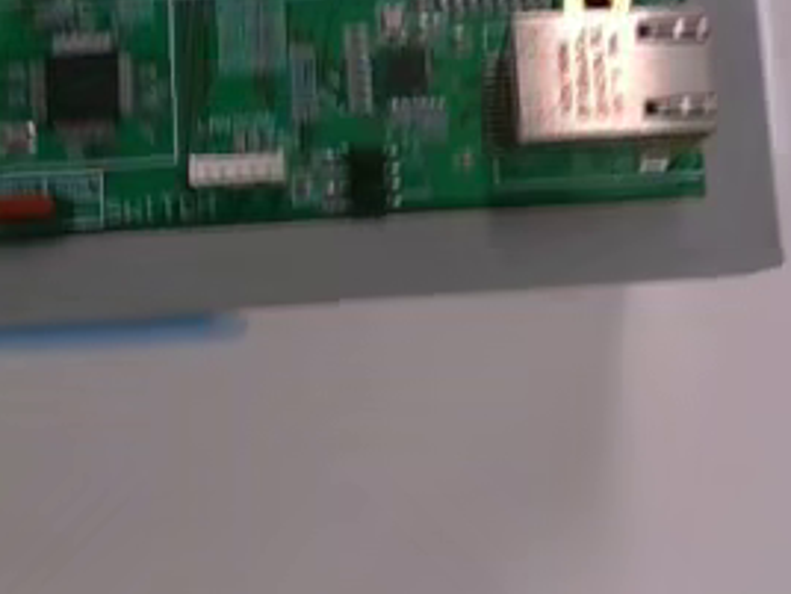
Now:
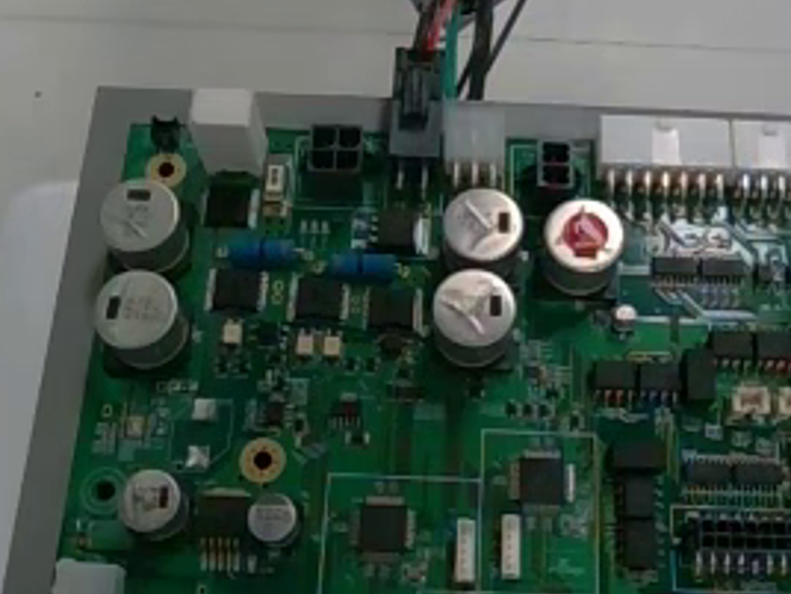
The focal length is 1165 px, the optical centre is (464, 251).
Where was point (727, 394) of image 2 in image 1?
out of view
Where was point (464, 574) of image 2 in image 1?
out of view
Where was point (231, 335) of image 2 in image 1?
out of view
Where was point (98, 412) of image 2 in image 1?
out of view
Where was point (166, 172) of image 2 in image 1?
out of view
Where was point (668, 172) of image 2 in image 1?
out of view
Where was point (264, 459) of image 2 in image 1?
out of view
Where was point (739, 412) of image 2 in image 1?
out of view
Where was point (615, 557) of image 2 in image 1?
out of view
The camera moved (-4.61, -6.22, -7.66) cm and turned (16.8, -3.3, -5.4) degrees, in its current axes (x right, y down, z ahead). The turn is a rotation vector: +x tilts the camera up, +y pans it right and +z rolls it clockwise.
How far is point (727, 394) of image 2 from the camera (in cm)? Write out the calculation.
Same point in image 1: out of view, so can't triangulate
Depth ≈ 25.6 cm
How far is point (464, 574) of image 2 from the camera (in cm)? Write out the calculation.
Same point in image 1: out of view, so can't triangulate
Depth ≈ 24.0 cm
